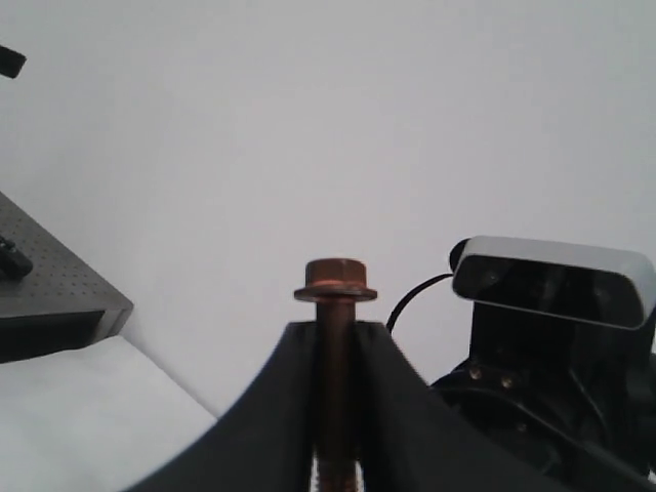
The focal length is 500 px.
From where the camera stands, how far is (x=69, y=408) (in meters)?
0.620

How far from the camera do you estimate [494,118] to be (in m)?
0.656

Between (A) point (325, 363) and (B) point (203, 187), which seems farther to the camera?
(B) point (203, 187)

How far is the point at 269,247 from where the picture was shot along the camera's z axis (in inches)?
29.49

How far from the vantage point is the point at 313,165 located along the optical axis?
28.75 inches

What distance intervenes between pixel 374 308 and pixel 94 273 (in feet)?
1.548

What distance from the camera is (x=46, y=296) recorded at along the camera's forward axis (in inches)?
27.37

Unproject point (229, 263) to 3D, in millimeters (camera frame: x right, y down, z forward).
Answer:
(-151, 60, 768)

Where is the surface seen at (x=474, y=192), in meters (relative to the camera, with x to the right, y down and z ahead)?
(0.190, -0.042, 0.663)

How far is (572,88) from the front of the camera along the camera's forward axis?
24.79 inches

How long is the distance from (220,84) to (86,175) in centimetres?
28.3

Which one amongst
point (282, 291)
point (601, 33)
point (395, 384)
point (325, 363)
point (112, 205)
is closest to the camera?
point (395, 384)

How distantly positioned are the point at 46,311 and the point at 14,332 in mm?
44

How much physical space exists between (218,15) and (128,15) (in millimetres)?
165

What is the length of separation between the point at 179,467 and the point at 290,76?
2.372 ft

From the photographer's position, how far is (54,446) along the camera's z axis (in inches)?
21.83

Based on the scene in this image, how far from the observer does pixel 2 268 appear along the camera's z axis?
673 mm

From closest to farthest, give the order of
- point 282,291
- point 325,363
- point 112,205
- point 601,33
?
point 325,363 < point 601,33 < point 282,291 < point 112,205

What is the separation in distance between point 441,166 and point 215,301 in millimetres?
389

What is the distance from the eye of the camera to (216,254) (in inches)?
30.49

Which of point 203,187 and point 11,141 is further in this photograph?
point 11,141

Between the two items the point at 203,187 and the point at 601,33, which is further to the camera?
the point at 203,187

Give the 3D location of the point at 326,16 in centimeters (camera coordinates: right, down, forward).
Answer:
(-0.3, -29.6, 72.7)
